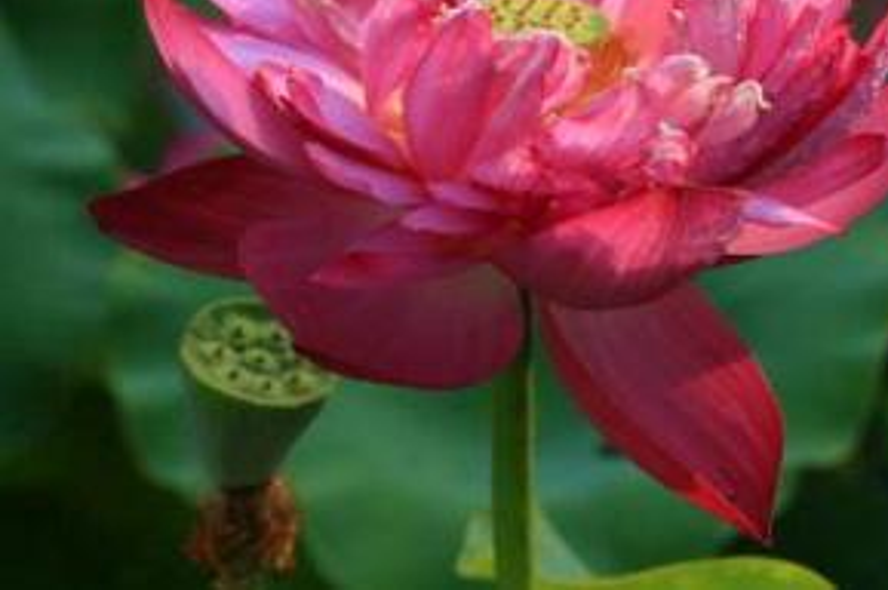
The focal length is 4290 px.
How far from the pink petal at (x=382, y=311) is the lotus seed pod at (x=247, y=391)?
83 mm.
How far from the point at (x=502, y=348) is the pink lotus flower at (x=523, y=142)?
40 mm.
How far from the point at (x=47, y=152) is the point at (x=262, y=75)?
457 mm.
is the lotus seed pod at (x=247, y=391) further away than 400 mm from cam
Yes.
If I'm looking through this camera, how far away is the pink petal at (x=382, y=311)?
802 mm.
